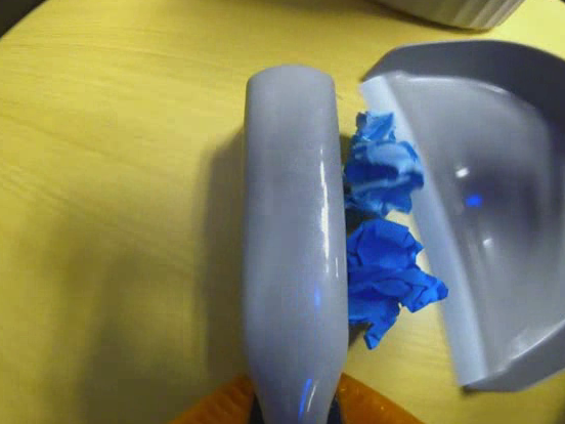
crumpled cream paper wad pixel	not in frame
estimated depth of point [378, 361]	146 mm
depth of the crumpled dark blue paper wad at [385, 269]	121 mm
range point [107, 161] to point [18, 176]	82 mm
